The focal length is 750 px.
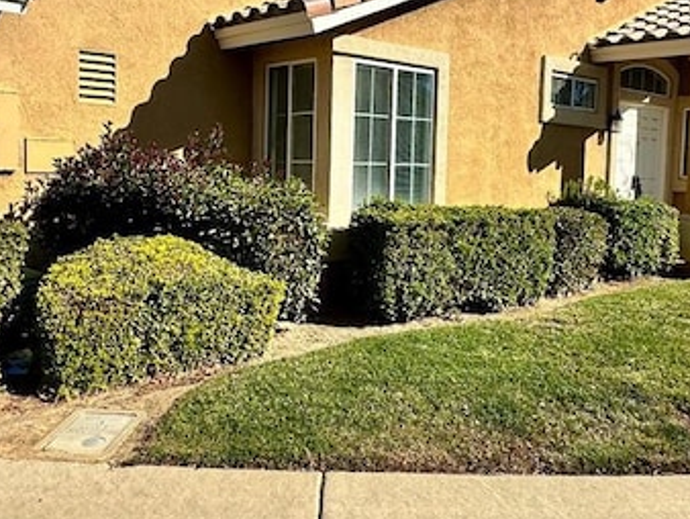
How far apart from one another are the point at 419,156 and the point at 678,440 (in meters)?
5.54

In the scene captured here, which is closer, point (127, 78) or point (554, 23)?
point (127, 78)

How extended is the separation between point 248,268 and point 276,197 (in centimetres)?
77

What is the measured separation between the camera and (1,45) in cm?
807

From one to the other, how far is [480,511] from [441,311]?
4.28 metres

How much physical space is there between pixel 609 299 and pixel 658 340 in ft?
6.28

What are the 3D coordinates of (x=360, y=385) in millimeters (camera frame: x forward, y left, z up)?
(5891, -122, -956)

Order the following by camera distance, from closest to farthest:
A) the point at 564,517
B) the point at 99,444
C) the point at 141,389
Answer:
the point at 564,517
the point at 99,444
the point at 141,389

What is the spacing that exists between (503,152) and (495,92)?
2.81ft

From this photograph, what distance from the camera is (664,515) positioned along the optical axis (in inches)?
164

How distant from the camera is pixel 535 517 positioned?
162 inches

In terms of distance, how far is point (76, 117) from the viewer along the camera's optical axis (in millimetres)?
8695

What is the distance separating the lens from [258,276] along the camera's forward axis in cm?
682

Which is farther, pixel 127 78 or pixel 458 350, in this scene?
pixel 127 78

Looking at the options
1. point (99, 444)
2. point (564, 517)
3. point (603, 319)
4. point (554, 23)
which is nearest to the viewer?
point (564, 517)

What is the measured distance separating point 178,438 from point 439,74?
6443 mm

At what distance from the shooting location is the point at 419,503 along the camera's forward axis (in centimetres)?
426

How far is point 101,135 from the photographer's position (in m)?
8.83

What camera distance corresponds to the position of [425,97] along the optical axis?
9755 millimetres

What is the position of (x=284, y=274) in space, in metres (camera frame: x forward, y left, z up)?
(7.63, 0.60, -0.14)

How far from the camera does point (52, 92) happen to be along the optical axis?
27.9 feet

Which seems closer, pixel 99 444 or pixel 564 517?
pixel 564 517

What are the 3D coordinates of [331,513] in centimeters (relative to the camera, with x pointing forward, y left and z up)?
(413, 7, -134)
